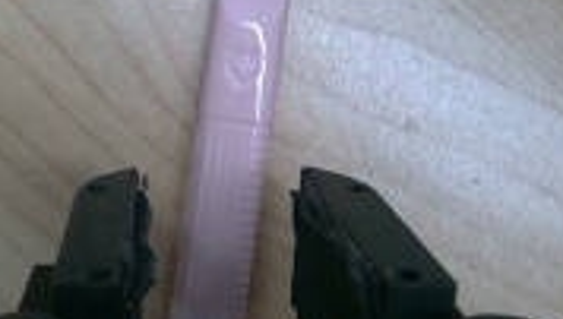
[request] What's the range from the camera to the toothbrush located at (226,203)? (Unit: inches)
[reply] 4.8 in.
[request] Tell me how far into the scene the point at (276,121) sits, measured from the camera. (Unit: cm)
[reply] 12.4 cm.
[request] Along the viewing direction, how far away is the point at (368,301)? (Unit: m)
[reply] 0.077 m.
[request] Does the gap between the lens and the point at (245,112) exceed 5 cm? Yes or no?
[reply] Yes.
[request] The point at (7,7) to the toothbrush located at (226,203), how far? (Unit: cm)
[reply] 5.2 cm.
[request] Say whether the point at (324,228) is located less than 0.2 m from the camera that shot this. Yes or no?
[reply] Yes.
